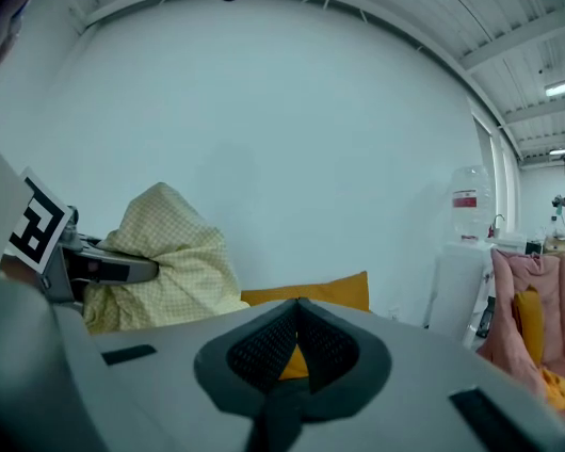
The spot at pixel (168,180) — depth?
58.6 cm
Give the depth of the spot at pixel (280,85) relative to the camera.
60.6 cm
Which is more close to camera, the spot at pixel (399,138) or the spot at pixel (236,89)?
The spot at pixel (236,89)
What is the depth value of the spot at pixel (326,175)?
66.7 cm
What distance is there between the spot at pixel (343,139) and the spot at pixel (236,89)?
55.3 cm
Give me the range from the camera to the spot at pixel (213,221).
62.1 cm
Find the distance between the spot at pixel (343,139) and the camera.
66.4 cm
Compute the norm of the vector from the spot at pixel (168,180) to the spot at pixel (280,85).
65.2 cm
